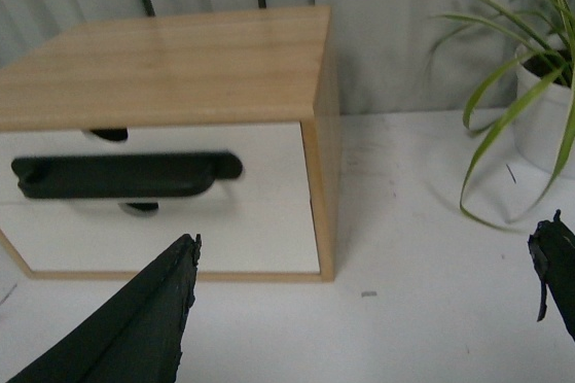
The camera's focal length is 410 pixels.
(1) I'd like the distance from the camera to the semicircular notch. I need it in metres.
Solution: About 0.340 metres.
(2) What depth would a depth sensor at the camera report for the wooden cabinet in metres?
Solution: About 0.396 metres.
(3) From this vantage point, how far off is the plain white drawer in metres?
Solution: About 0.405 metres.
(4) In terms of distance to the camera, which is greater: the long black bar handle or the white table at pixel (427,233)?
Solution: The white table.
